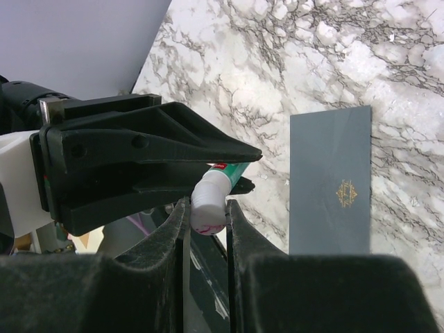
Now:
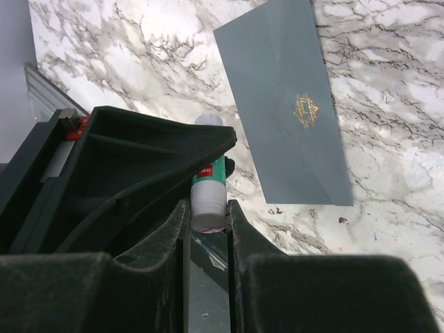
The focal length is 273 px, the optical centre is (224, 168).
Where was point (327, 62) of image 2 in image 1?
[372, 163]
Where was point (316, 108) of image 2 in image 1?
[355, 194]
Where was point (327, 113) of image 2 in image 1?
[363, 200]
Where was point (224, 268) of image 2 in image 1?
[225, 316]
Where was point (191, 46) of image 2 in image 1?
[268, 120]
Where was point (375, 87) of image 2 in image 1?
[406, 192]
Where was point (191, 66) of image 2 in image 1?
[262, 134]
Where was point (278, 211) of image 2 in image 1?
hidden
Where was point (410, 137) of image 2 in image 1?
[427, 238]
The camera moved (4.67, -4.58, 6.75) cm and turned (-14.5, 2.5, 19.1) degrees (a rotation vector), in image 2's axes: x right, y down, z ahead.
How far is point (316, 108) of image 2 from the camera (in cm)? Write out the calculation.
In image 1: (355, 194)
Lens distortion: small
Corrected for the turn = (355, 194) rotated by (14.5, -2.5, -19.1) degrees = (334, 83)
Disparity in y = 83 − 108 = -25 px
Pixels from centre = 83 − 168 = -85 px
Depth = (focal length × move down − pixels from centre × move ahead) / disparity = (273 × (-4.58) − (-85) × 6.75) / (-25) = (-1250.34 − (-573.75)) / (-25) = -676.59 / (-25) = 27.1 cm
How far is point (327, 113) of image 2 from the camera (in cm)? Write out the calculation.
In image 1: (363, 200)
Lens distortion: small
Corrected for the turn = (363, 200) rotated by (14.5, -2.5, -19.1) degrees = (343, 86)
Disparity in y = 86 − 113 = -27 px
Pixels from centre = 86 − 168 = -82 px
Depth = (focal length × move down − pixels from centre × move ahead) / disparity = (273 × (-4.58) − (-82) × 6.75) / (-27) = (-1250.34 − (-553.5)) / (-27) = -696.84 / (-27) = 25.8 cm
